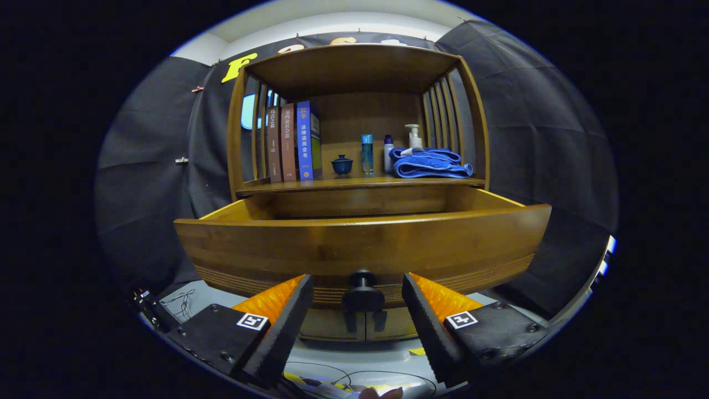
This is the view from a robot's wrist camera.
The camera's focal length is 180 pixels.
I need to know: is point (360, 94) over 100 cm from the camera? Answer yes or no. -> no
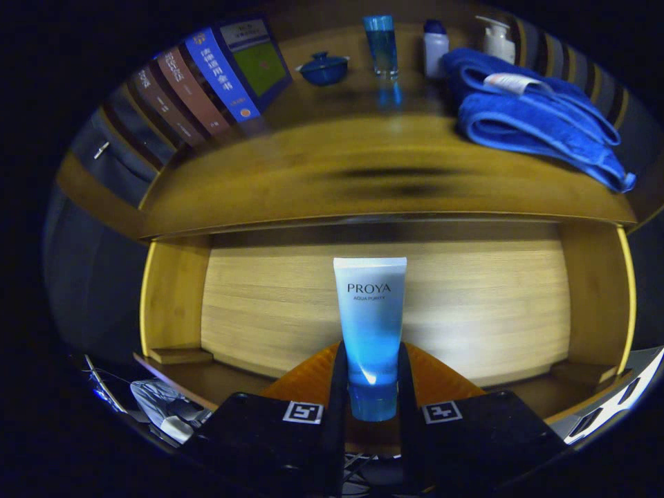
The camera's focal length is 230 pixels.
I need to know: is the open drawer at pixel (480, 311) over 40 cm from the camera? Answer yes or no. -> no
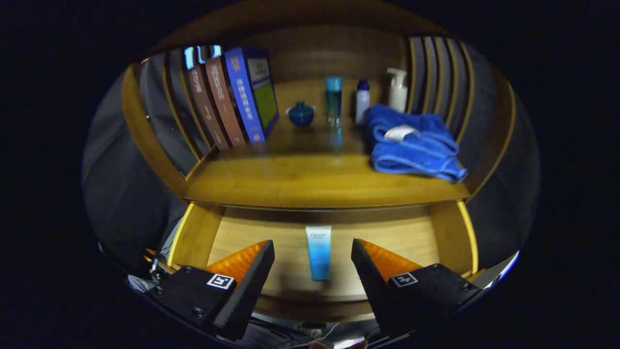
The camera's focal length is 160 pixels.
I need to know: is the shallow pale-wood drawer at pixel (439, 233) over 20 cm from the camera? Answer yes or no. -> yes
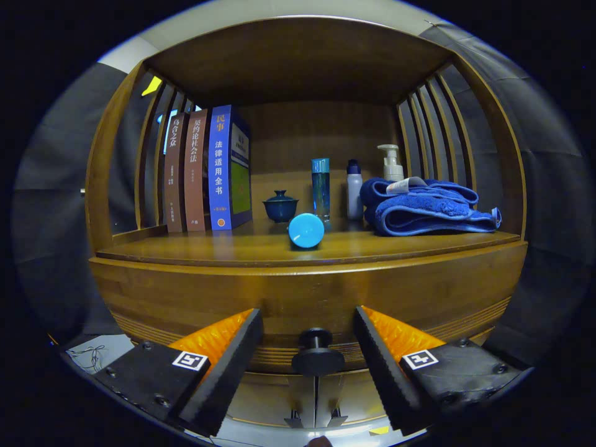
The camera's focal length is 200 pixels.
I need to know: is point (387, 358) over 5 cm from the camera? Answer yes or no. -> yes
